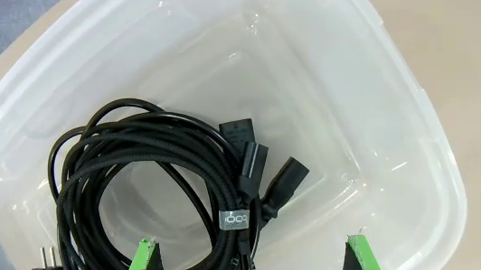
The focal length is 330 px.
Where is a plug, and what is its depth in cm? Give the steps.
Position in the image: (282, 188)
Opposite edges: (263, 216), (299, 163)
Apparent size = sqrt((299 - 263)^2 + (216 - 163)^2) = 64 px
True size: about 4.3 cm
Depth = focal length * true size / apparent size = 330 * 4.3 / 64 = 22.2 cm
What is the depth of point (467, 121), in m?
0.246
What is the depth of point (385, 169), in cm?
22.7
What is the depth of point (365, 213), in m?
0.260
